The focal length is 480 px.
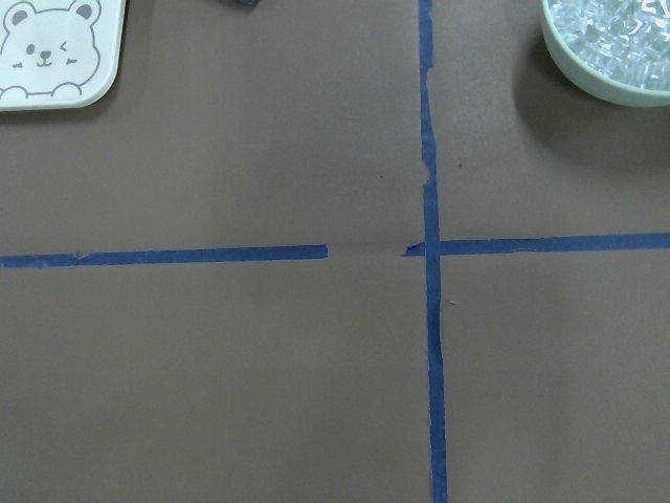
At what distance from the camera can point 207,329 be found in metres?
0.35

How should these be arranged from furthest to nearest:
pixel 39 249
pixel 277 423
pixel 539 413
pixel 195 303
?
pixel 39 249 → pixel 195 303 → pixel 277 423 → pixel 539 413

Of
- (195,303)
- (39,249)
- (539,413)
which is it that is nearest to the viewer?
(539,413)

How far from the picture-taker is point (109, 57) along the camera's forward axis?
1.283 ft

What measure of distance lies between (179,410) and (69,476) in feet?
0.31

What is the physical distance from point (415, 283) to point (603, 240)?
125 millimetres

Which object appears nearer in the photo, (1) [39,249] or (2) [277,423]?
(2) [277,423]

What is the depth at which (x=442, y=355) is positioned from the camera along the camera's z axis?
320 millimetres

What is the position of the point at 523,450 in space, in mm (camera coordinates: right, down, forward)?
(118, 126, 304)

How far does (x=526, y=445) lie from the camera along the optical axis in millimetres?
304

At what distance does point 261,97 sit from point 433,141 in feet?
0.44

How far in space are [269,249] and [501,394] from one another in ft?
0.60

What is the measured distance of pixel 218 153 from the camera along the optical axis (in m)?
0.37

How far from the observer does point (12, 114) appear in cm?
40.1

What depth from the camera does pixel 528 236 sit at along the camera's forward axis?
1.059ft

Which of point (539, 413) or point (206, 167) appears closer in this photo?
point (539, 413)

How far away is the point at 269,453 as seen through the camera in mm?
328

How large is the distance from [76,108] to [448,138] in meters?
0.30

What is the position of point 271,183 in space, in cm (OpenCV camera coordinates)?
(-4.8, -4.9, 35.7)

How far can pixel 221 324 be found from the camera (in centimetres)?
34.7

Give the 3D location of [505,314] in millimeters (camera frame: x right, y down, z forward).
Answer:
(111, 43, 318)

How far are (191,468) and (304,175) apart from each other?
0.723 feet

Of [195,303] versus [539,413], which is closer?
[539,413]
